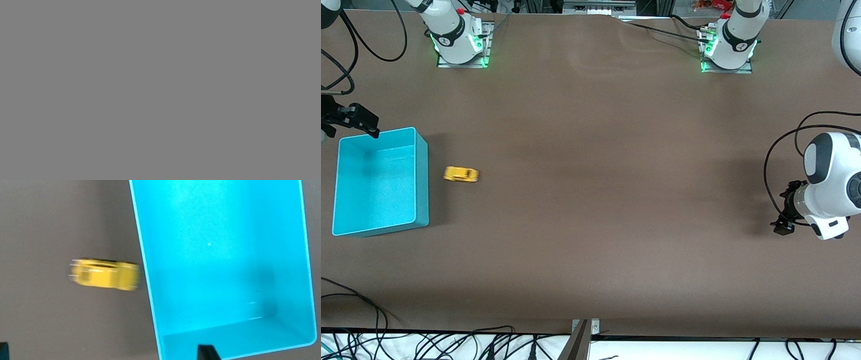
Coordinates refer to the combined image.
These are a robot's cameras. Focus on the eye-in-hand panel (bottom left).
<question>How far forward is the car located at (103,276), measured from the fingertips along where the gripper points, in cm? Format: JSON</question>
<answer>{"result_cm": 36.4}</answer>
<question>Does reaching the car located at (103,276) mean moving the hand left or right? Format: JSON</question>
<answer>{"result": "left"}</answer>
